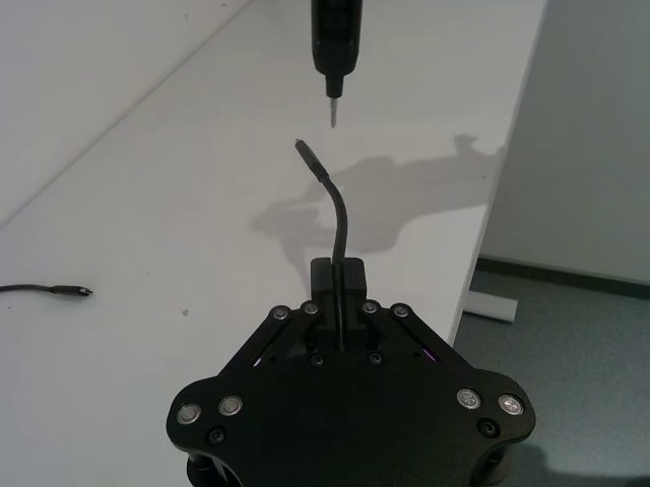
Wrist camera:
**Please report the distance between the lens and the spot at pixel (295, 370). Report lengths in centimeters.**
approximately 12.5 centimeters

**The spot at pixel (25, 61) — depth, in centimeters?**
approximately 47.9 centimeters

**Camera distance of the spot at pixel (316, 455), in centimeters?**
approximately 10.2 centimeters

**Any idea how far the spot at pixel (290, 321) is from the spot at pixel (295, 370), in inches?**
approximately 1.4 inches

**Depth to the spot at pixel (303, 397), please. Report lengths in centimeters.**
approximately 11.7 centimeters

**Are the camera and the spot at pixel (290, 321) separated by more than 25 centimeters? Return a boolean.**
false

